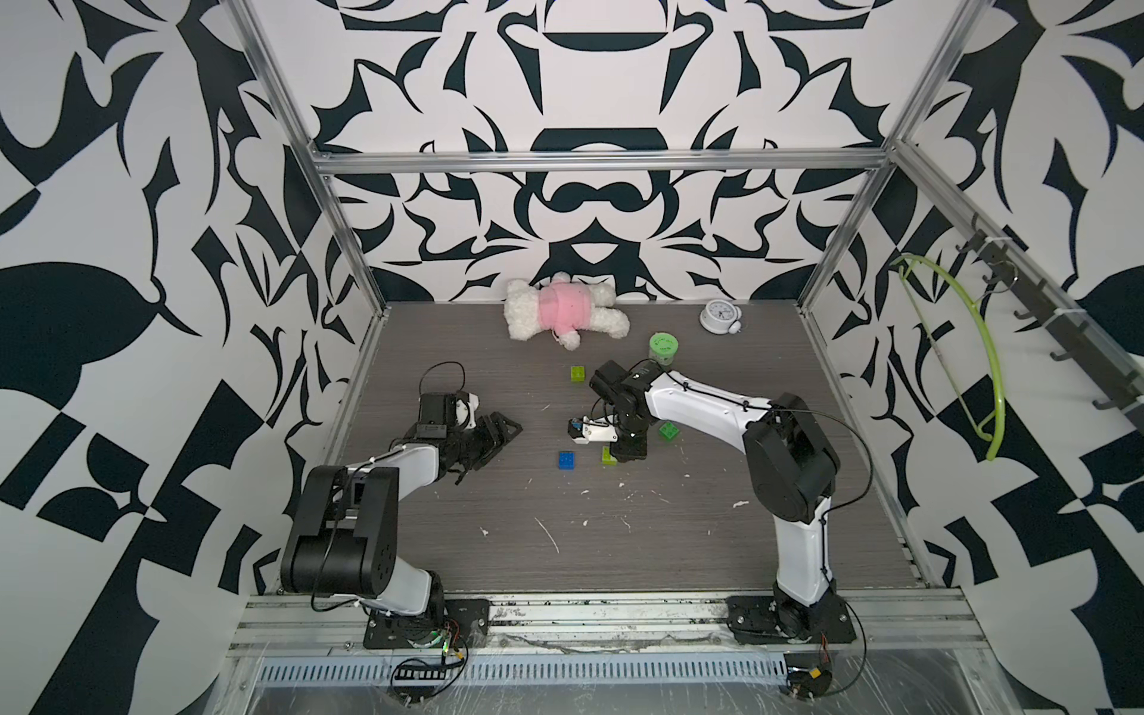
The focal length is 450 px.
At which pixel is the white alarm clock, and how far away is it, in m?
(717, 316), 1.159 m
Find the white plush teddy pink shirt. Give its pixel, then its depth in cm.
(565, 308), 109.6 cm
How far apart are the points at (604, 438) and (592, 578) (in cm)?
24.5
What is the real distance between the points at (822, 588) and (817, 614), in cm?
3.6
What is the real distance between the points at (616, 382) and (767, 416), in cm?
27.3
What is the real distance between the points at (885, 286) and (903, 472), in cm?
38.9
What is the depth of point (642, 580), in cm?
80.2
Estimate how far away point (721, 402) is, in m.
0.590
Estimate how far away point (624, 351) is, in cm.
112.5
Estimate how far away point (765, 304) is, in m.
1.252
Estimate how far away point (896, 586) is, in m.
0.796
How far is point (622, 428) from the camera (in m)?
0.802
